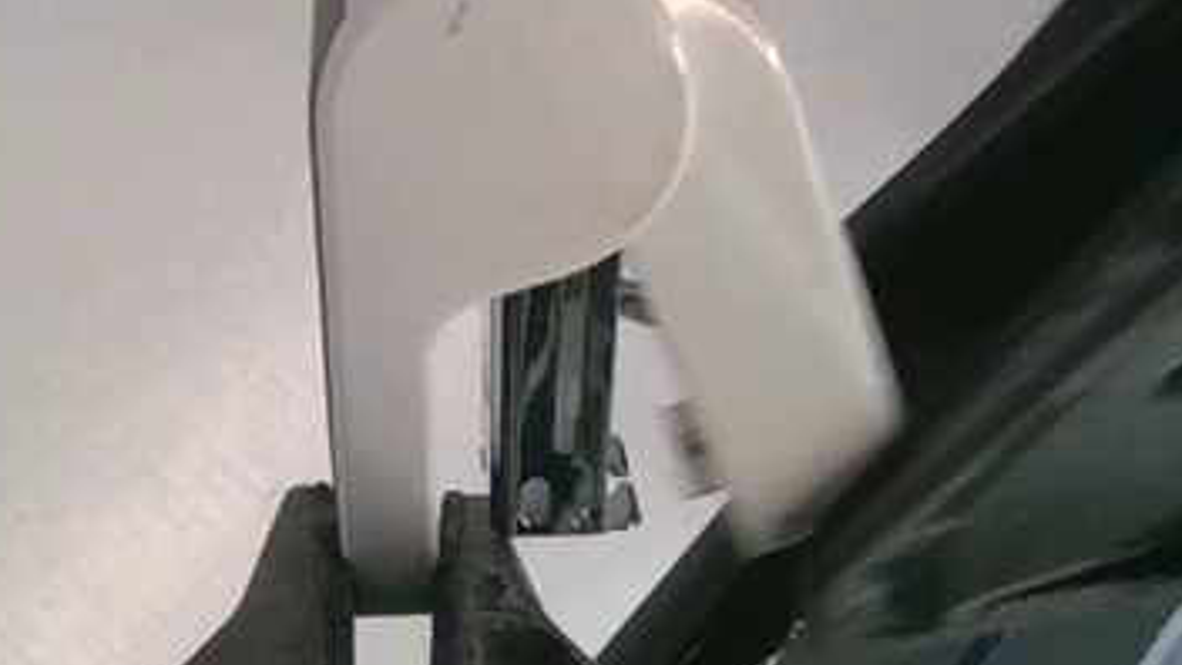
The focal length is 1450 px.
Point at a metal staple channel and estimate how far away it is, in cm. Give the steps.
Location: (559, 404)
Opposite edges: (491, 404), (611, 394)
Apparent size = sqrt((611 - 491)^2 + (404 - 394)^2) = 120 px
Real size: about 1.0 cm
Distance = focal length * real size / apparent size = 1450 * 1.0 / 120 = 12.1 cm
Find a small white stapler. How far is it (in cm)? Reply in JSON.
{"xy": [498, 109], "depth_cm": 9.7}
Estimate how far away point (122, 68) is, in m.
0.261
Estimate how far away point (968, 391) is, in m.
0.119
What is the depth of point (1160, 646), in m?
0.439
